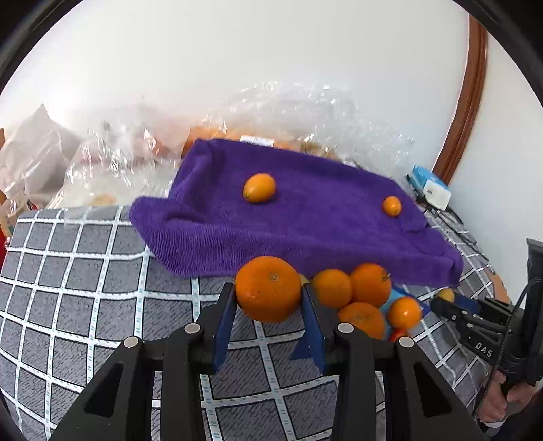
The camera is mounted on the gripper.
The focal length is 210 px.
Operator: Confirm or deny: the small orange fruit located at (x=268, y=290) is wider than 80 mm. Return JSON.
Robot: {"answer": false}
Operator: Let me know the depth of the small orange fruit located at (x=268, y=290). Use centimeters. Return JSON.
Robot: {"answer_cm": 10.6}
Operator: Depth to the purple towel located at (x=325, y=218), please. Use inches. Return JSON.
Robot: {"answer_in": 9.6}
